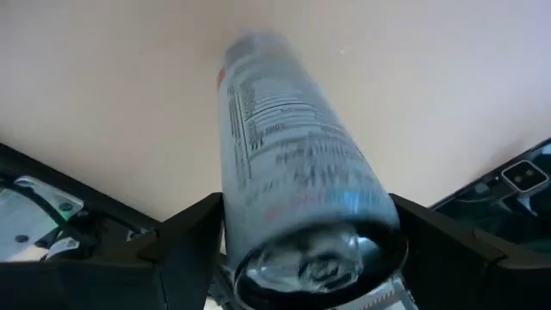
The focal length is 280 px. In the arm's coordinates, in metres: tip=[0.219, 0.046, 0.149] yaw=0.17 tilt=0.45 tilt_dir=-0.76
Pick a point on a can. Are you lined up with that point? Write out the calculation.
Can: at (316, 242)
Going straight down, the gripper lands at: (303, 206)
Offset right in the picture ~ -0.008 m (measured parallel to the ground, though from here the point appears right of the landing spot)
Offset up in the picture ~ 0.021 m (measured parallel to the ground, though from here the point appears below the landing spot)
Picture right, in the arm's axes = (cos(yaw), sin(yaw)) = (cos(0.17), sin(0.17)) = (0.986, 0.169)
Picture up, in the arm's axes = (-sin(yaw), cos(yaw)) = (-0.169, 0.986)
Move = offset right * picture right + offset up * picture up = -0.008 * (0.986, 0.169) + 0.021 * (-0.169, 0.986) = (-0.011, 0.019) m
New position = tip + move = (0.219, 0.046) + (-0.011, 0.019) = (0.208, 0.065) m
Distance to move = sqrt((-0.011)**2 + 0.019**2) = 0.022 m
Lined up (within 0.02 m)? 0.022 >= 0.02, so no
